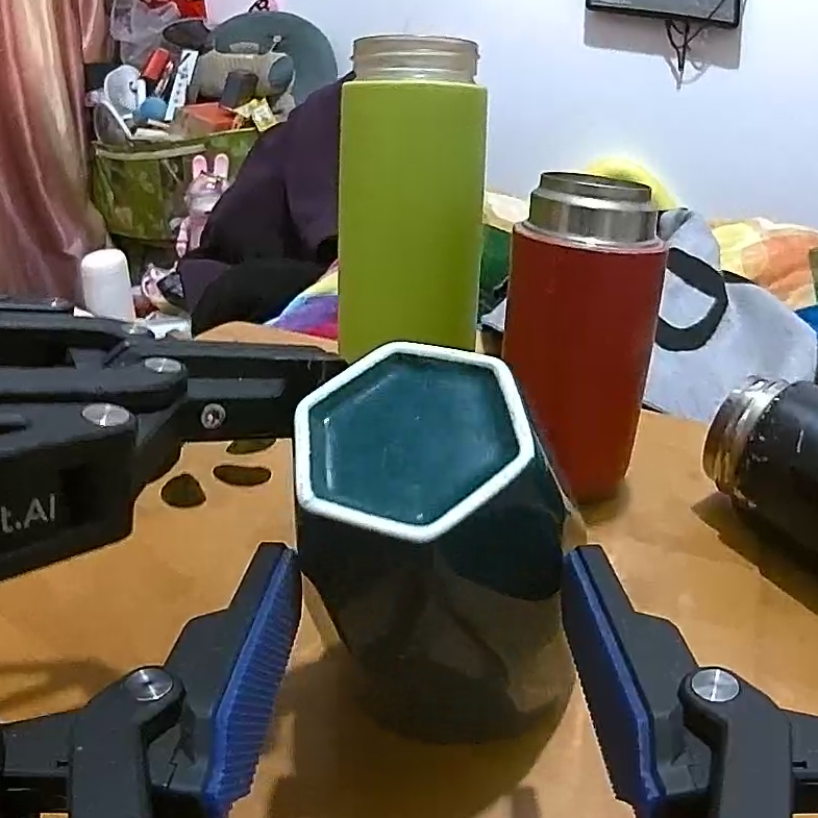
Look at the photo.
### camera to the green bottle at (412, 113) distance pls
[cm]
23.3 centimeters

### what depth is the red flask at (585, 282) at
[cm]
22.1 centimeters

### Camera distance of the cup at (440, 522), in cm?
10.5 centimeters

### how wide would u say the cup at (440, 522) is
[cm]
5.1 centimeters

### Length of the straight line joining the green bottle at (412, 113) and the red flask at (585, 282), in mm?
94 millimeters

